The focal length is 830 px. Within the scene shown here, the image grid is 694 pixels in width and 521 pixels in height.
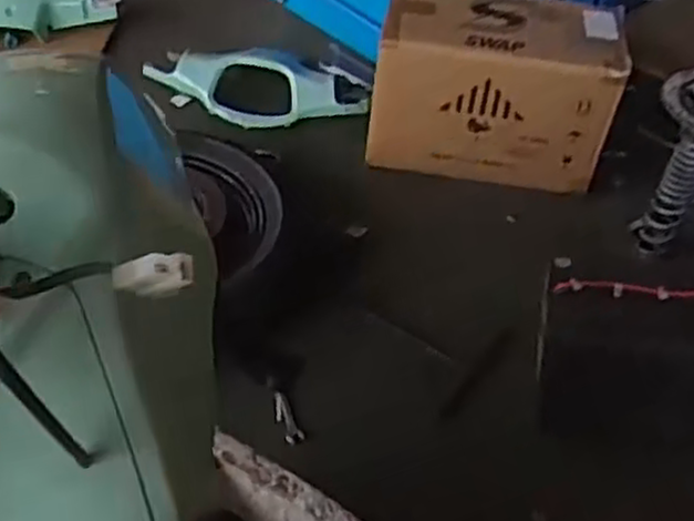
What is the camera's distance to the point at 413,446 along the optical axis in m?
1.02

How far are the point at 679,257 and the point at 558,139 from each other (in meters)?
0.24

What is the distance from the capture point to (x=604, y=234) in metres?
1.32

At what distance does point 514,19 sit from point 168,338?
956mm

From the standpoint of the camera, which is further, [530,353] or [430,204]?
[430,204]

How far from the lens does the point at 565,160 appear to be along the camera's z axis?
1.28 m

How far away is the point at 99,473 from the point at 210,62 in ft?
3.56

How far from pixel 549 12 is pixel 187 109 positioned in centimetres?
63.0

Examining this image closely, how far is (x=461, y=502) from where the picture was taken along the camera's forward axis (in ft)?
3.29

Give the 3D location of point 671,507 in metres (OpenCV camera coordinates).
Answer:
(0.375, 0.285, 0.965)

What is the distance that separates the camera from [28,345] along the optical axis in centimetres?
41.9

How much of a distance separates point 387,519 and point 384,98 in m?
0.63

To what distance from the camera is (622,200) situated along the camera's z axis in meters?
1.28

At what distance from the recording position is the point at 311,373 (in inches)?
41.46

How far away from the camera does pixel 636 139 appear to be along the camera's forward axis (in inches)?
53.53

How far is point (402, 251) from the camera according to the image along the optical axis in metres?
1.34

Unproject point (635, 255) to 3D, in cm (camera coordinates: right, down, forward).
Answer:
(43.7, -0.7, 127.5)

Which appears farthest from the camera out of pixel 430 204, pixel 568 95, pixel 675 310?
pixel 430 204

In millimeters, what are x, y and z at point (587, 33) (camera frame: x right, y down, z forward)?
(353, -333, 1250)

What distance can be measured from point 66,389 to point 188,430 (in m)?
0.09

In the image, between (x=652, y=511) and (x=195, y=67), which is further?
(x=195, y=67)

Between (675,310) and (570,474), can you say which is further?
(570,474)

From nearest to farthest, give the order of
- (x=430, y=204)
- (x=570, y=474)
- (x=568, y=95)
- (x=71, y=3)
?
1. (x=570, y=474)
2. (x=568, y=95)
3. (x=430, y=204)
4. (x=71, y=3)
